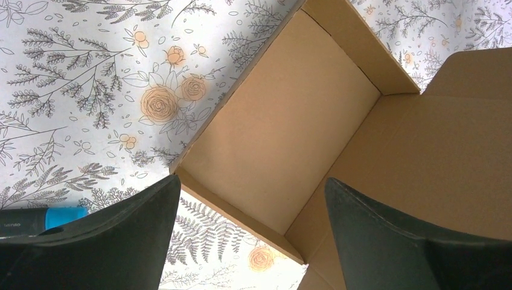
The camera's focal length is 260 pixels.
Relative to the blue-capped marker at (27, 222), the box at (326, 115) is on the right in the image.
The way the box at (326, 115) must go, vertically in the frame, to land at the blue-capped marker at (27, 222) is down.
